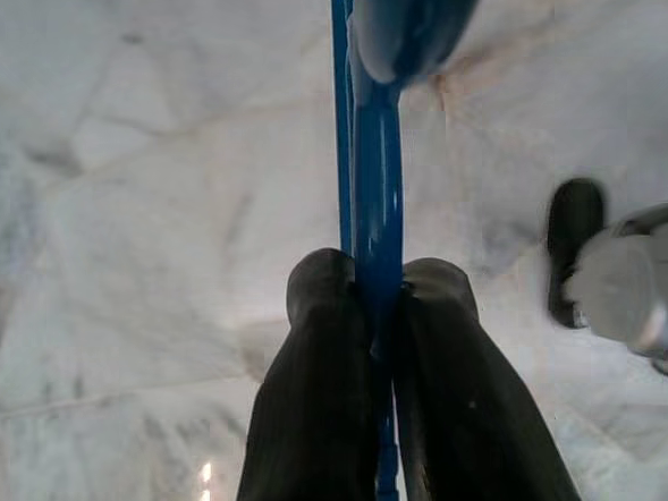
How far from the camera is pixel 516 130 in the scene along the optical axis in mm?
582

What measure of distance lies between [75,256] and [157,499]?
1.498ft

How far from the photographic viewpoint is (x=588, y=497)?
24.78 inches

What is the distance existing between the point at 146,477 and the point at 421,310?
3.010 feet

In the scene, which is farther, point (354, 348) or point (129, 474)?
point (129, 474)

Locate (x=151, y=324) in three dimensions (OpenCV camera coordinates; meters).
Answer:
(-0.307, 0.125, 0.777)

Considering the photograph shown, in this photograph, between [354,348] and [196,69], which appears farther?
[196,69]

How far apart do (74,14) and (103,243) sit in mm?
376

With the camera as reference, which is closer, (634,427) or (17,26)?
(634,427)

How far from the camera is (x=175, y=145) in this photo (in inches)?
28.30

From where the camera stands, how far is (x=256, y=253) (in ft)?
2.311

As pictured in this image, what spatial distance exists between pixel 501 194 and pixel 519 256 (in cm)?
8.5

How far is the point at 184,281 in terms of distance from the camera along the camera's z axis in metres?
0.746

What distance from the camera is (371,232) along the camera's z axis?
0.267ft

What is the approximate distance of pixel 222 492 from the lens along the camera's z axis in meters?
0.784

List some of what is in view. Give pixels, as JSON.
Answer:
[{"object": "blue hanger", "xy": [371, 154]}]

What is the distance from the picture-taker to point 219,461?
0.777 m

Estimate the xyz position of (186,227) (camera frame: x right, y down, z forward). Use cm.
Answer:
(-23.2, -3.6, 73.1)
